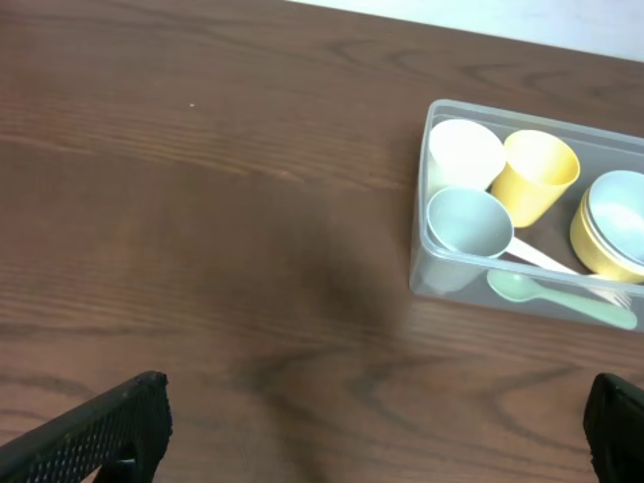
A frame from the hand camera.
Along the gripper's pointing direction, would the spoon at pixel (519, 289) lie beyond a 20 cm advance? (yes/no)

yes

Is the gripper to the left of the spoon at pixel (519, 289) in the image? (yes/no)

yes

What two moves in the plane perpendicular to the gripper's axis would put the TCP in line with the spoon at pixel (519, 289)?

13.0 cm to the right; 13.3 cm down

